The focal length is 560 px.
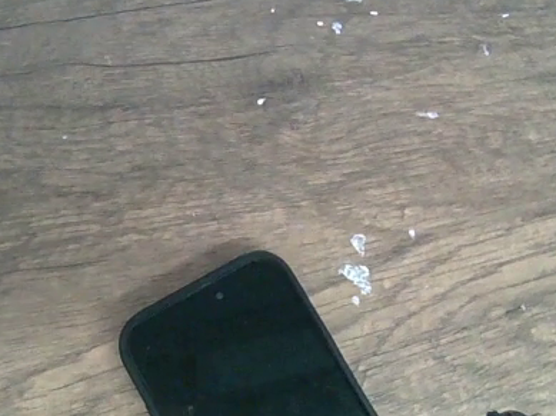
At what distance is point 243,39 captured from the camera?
26.8 centimetres

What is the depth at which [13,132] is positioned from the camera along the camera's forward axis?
0.23 meters

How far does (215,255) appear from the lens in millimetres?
234

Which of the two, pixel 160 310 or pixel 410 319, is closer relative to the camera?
pixel 160 310

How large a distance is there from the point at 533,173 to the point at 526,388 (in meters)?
0.10

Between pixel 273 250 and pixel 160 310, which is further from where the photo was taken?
pixel 273 250

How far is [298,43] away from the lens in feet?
0.90

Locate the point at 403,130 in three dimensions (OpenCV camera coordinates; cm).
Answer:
(5.7, -3.5, 27.0)

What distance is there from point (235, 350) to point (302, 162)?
0.09m

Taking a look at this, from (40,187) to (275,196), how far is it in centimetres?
10.0

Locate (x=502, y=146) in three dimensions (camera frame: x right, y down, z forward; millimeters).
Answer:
(104, -28, 278)

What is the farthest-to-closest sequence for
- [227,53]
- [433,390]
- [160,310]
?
[227,53] > [433,390] > [160,310]

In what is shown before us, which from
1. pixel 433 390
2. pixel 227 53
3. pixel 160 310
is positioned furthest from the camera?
pixel 227 53

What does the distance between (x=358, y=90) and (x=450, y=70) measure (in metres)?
0.05

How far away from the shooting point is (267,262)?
225mm

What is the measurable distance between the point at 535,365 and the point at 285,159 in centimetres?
13.9

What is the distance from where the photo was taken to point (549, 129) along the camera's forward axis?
286 mm

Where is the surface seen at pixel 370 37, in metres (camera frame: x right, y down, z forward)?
(0.044, -0.082, 0.282)

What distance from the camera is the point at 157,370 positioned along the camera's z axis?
0.20m

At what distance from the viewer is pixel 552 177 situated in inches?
10.97

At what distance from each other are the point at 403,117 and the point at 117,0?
14.5 centimetres

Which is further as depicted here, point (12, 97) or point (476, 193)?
point (476, 193)

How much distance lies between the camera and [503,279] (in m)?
0.26
